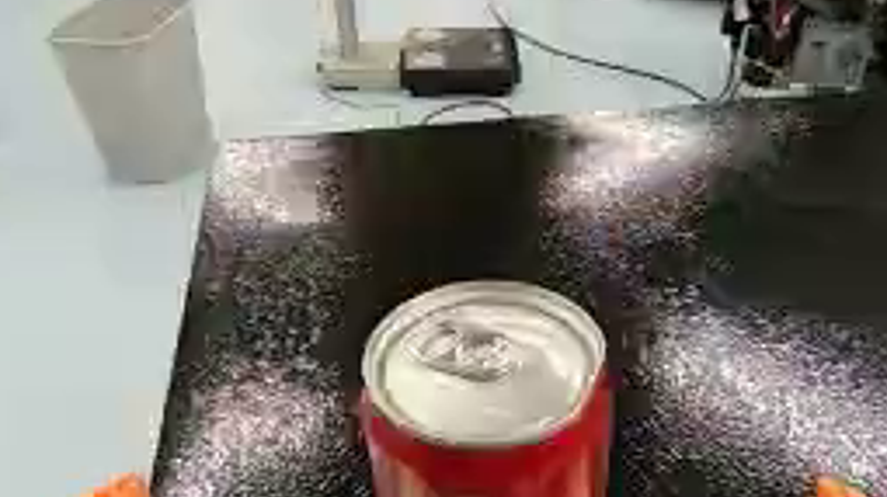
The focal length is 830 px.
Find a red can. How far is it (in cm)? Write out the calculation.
Position in the image: (481, 373)
Opposite edges: (377, 488), (603, 488)
Span in pixels = 603 - 377 = 226 px
True span ~ 5.2 cm
Depth = focal length * true span / span in pixels = 830 * 5.2 / 226 = 19.1 cm
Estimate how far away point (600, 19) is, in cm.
298.7
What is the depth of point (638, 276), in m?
0.382
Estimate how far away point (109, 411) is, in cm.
144.3
